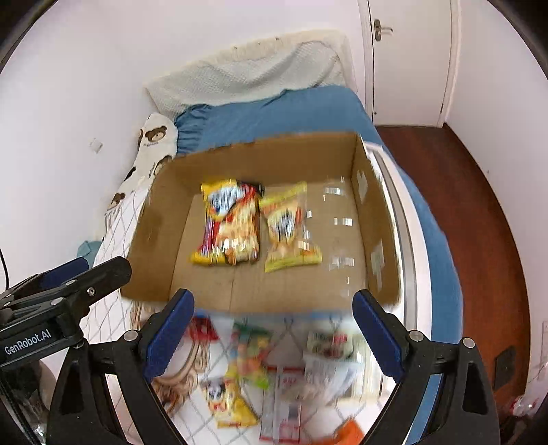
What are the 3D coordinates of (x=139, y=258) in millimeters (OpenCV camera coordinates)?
(-201, 39, 274)

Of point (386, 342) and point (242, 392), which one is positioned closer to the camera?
point (386, 342)

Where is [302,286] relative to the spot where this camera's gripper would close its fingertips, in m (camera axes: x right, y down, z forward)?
(0.041, 0.039, 0.161)

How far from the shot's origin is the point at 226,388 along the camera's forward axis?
0.831 feet

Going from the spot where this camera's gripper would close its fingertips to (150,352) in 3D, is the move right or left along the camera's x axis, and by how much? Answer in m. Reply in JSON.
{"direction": "left", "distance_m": 0.047}

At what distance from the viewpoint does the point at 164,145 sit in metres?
1.176

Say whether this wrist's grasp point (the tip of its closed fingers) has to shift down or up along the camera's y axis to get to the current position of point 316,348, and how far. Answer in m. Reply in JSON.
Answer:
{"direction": "down", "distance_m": 0.119}

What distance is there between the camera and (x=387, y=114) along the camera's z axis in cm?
149.7

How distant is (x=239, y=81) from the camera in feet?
4.062

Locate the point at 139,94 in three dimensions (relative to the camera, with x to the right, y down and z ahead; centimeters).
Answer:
(-105.5, -110.8, 116.4)

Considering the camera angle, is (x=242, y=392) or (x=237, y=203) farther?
(x=237, y=203)

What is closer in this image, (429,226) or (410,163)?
(429,226)

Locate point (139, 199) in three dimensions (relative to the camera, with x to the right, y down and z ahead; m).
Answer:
(-0.348, -0.089, 0.472)

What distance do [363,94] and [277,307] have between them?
1803 millimetres

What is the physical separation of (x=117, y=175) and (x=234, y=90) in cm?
102.4

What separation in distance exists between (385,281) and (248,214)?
0.219 meters

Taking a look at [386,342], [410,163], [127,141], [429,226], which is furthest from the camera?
[410,163]

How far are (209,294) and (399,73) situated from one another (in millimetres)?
1977

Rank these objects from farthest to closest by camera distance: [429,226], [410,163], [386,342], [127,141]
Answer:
[410,163], [127,141], [429,226], [386,342]

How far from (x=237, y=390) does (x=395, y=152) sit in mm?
1808

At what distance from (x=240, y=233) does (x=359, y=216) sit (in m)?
0.187

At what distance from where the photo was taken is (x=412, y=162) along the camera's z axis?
1334 mm

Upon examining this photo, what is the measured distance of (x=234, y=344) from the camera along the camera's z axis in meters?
0.278

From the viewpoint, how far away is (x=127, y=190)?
1.051 m

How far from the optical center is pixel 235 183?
1.230ft

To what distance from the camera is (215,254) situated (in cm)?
30.7

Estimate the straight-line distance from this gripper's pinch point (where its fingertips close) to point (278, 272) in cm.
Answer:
18.1
